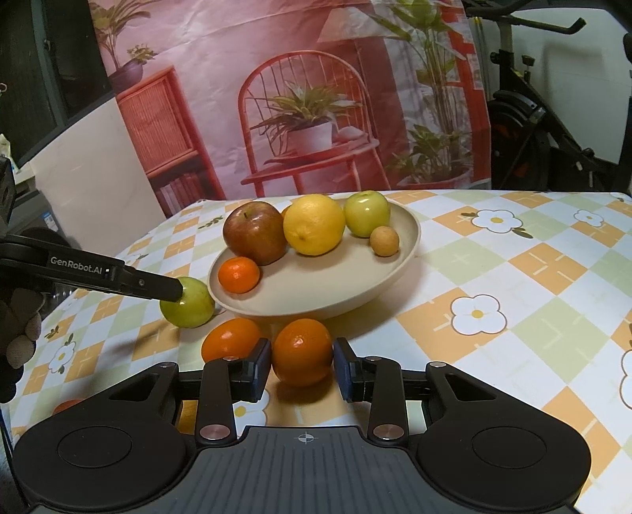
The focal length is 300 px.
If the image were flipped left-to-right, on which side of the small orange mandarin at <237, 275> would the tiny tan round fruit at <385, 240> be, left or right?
Left.
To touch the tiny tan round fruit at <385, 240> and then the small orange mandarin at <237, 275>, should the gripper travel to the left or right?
Left.
